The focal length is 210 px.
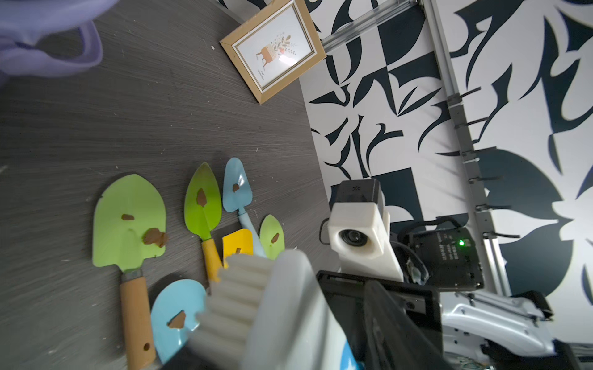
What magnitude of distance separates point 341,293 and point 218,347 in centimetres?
12.5

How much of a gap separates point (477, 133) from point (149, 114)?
77.1 centimetres

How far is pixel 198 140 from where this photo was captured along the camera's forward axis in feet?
1.126

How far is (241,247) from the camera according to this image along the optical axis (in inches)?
14.19

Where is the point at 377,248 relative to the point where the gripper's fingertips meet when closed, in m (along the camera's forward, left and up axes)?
(0.038, -0.049, 0.008)

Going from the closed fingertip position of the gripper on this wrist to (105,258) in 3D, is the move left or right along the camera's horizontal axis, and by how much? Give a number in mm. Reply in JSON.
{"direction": "left", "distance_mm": 201}

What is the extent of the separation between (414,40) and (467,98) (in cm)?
22.8

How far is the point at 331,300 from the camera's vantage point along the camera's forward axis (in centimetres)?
16.4

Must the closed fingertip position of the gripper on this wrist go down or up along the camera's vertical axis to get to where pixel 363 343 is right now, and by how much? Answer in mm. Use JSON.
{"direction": "down", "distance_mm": 59}

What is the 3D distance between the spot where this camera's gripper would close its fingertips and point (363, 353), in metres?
0.092

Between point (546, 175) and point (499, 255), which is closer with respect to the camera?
point (546, 175)

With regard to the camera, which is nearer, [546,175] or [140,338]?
[140,338]

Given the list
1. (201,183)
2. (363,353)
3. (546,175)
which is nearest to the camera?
(363,353)

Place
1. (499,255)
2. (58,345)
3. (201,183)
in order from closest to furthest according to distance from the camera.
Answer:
(58,345), (201,183), (499,255)

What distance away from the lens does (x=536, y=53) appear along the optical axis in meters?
0.522

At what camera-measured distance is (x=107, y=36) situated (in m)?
0.258

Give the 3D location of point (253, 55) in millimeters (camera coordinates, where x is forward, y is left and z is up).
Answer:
(452, 106, 253)

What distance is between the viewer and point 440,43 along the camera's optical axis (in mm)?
592

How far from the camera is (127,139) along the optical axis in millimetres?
255

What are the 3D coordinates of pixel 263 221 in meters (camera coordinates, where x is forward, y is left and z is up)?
(0.439, 0.082, -0.085)

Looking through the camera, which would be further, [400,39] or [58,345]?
[400,39]

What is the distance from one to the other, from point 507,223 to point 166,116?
33.33 inches

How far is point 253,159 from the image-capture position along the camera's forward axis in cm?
45.2

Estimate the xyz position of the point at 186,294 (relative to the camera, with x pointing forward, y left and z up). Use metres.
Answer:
(0.268, 0.151, -0.141)

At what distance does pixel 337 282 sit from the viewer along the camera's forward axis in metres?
0.179

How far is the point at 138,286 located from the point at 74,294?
0.156ft

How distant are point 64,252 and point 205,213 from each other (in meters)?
0.150
